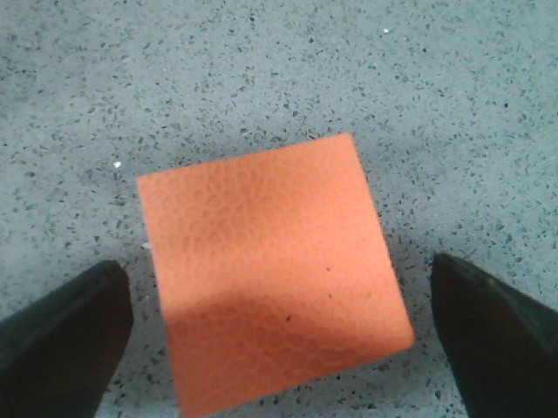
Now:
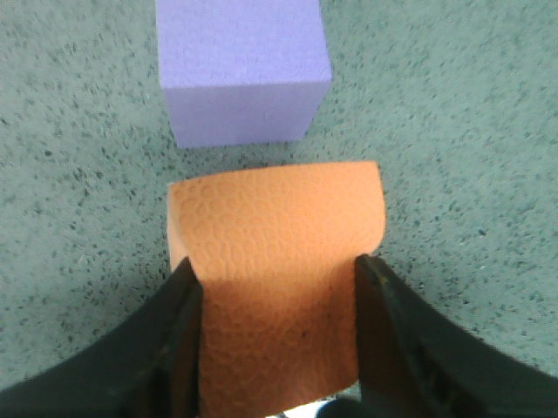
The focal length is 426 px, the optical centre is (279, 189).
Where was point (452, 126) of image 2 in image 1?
[145, 122]
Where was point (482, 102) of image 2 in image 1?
[191, 92]
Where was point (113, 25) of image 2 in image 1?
out of view
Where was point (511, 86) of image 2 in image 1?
[233, 73]
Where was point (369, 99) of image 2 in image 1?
[37, 90]
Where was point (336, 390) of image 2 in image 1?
out of view
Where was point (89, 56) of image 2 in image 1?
out of view
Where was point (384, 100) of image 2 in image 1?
[57, 91]
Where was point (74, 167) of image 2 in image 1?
out of view
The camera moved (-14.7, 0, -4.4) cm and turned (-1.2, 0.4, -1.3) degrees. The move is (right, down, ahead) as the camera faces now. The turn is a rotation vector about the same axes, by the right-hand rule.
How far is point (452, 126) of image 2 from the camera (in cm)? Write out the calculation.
Same point in image 1: (145, 122)
Lens distortion: small
Corrected for the turn = (145, 122) rotated by (1.2, -0.4, 1.3) degrees = (143, 110)
Disparity in x = 143 − 452 = -309 px
Pixels from centre = 143 − 279 = -136 px
Depth = (focal length × move right − pixels from centre × move ahead) ÷ disparity = (426 × (-14.7) − (-136) × (-4.4)) ÷ (-309) = (-6262.2 − 598.4) ÷ (-309) = -6860.6 ÷ (-309) = 22.2 cm
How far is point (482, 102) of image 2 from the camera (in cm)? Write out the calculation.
Same point in image 1: (191, 92)
Lens distortion: small
Corrected for the turn = (191, 92) rotated by (1.2, -0.4, 1.3) degrees = (190, 80)
Disparity in x = 190 − 482 = -292 px
Pixels from centre = 190 − 279 = -89 px
Depth = (focal length × move right − pixels from centre × move ahead) ÷ disparity = (426 × (-14.7) − (-89) × (-4.4)) ÷ (-292) = (-6262.2 − 391.6) ÷ (-292) = -6653.8 ÷ (-292) = 22.8 cm
